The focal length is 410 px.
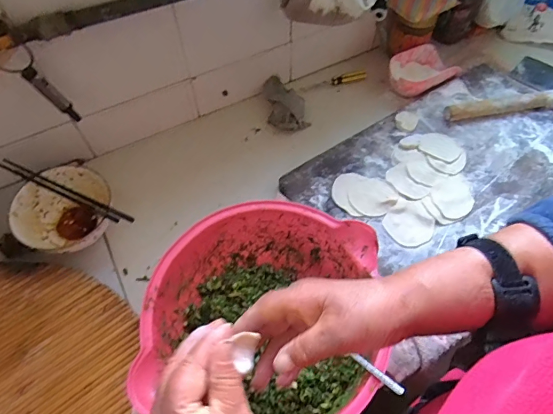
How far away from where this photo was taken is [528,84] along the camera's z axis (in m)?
0.822

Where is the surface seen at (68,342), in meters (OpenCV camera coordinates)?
(-0.270, 0.177, 0.536)

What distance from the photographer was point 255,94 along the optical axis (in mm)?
790

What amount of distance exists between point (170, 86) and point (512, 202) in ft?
1.922

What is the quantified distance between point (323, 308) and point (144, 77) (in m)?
0.503

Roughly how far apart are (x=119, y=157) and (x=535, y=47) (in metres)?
0.912

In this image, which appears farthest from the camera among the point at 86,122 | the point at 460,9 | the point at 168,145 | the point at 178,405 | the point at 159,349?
the point at 460,9

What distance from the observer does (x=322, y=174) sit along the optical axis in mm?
681

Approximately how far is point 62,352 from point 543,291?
54.1cm

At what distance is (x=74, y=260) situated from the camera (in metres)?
0.602

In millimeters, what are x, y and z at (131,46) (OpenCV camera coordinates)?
(-211, -234, 601)

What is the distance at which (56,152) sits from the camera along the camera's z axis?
65.9 cm

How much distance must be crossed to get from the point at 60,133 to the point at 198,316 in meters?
0.361

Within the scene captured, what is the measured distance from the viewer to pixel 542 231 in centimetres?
33.4

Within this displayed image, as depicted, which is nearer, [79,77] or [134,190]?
[79,77]

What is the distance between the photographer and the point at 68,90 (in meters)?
0.607

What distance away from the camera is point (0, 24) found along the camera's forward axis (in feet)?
1.508

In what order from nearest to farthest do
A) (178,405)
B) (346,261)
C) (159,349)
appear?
1. (178,405)
2. (159,349)
3. (346,261)

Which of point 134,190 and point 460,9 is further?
point 460,9

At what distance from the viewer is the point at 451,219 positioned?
0.631 m

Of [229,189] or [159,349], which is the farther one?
[229,189]

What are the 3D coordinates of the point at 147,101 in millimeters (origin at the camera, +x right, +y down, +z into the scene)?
(-217, -177, 690)

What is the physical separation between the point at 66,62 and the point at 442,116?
24.54 inches
